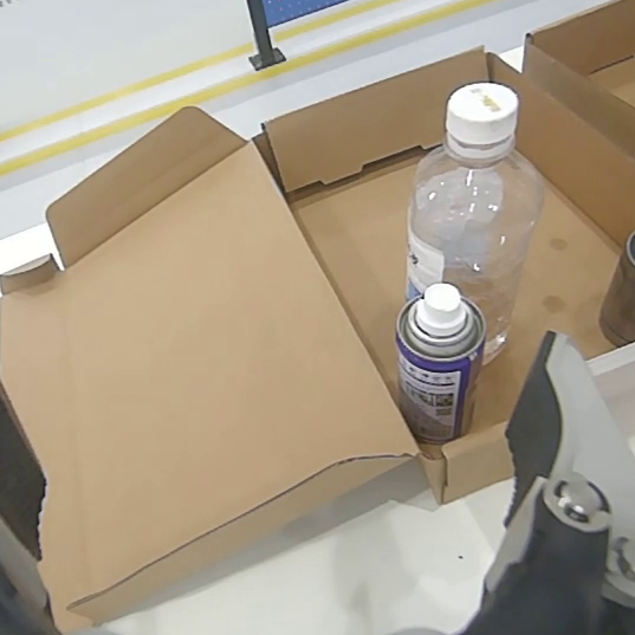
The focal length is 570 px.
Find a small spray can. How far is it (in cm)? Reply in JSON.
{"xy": [440, 330], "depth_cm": 27.4}
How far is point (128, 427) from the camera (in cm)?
37.8
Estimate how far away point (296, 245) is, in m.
0.39
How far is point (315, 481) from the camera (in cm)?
25.3
